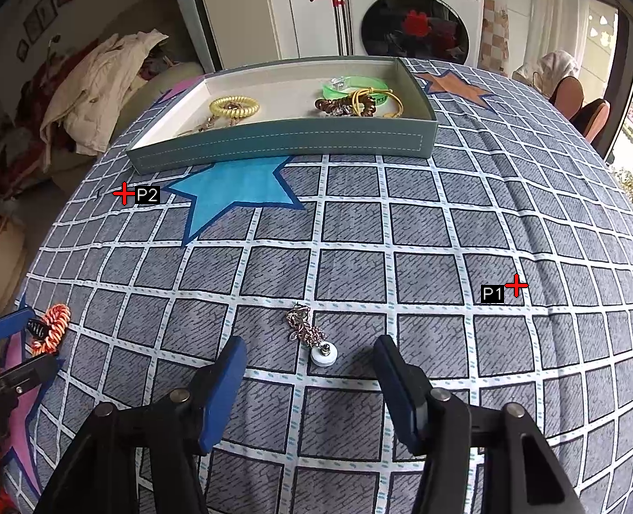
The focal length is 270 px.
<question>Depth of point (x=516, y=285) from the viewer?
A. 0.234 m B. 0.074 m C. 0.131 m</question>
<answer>C</answer>
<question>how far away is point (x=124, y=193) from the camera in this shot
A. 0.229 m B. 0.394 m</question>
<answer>A</answer>
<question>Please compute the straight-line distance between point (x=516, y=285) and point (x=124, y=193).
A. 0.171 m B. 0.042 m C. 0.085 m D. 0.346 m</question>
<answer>D</answer>
